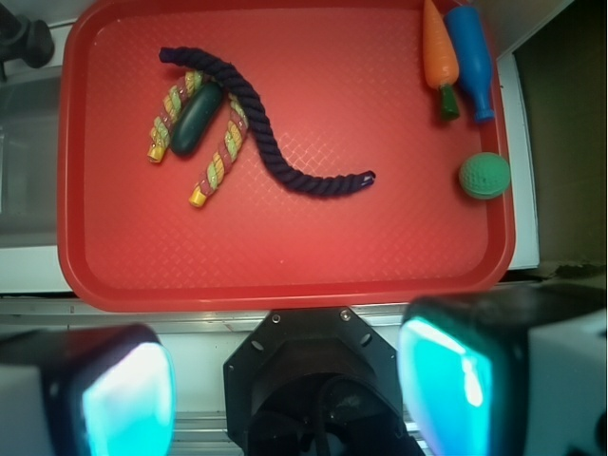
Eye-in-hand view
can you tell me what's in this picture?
a red tray holds a few small toy-like items and pieces of rope, with a gripper showing at the bottom of the view.

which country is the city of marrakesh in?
morocco

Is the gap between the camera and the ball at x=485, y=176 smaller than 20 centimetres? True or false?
false

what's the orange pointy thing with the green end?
it's a toy carrot.

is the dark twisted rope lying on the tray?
yes, the dark rope is on the tray.

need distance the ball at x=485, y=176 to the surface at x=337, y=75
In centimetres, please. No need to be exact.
roughly 16 centimetres

